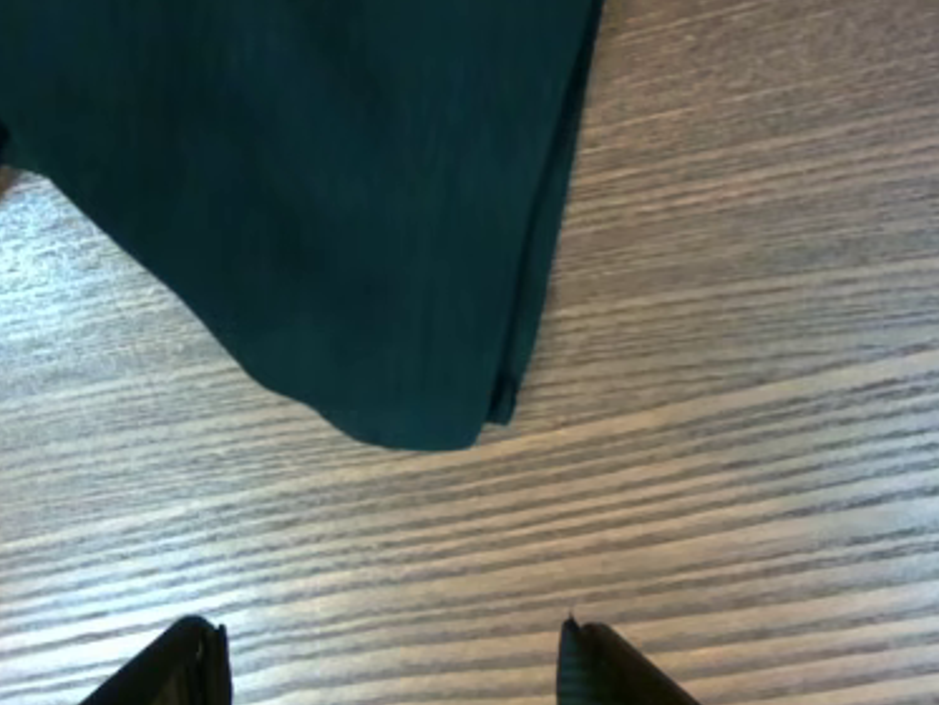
To be aimed dead at the fabric seen at (280, 79), I should move in my camera view up.
Counting only the direction the gripper points, the fabric seen at (280, 79) is ahead of the jaw tips by 10.0 cm.
Measured left/right from the fingertips, the fabric seen at (280, 79) sits 2.3 cm left.
